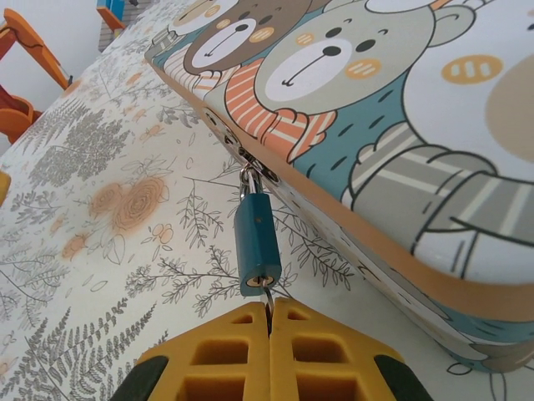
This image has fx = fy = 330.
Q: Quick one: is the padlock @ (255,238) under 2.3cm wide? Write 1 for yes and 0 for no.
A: 1
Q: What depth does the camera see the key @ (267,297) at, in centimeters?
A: That's 9.5cm.
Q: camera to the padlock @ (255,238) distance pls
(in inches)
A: Maybe 3.6in.
